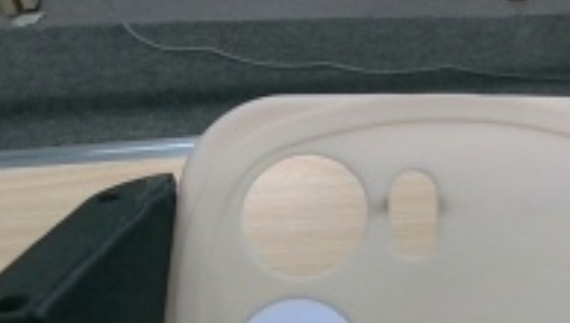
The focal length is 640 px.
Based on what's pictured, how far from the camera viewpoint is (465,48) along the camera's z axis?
57.19 inches

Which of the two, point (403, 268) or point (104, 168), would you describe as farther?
point (104, 168)

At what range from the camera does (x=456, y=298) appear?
3.47 inches

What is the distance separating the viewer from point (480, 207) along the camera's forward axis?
0.089 metres

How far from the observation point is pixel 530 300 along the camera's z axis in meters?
0.086

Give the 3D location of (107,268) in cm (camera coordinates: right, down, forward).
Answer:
(-2.0, 1.2, 7.8)

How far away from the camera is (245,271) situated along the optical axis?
93 mm

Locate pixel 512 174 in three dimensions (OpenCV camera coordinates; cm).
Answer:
(3.3, 0.2, 8.8)

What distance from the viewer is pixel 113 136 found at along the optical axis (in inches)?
50.83

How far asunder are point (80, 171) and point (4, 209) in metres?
0.038

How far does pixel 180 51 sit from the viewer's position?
1.463 meters

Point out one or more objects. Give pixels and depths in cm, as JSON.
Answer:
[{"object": "cream panel", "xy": [477, 295], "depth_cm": 8.8}]

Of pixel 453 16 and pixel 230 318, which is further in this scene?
pixel 453 16

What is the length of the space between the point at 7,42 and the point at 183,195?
152.9cm

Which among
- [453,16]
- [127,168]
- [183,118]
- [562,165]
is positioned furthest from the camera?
[453,16]

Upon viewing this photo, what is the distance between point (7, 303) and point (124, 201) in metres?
0.023

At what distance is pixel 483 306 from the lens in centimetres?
8.7

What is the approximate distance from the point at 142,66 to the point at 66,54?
16.7 cm
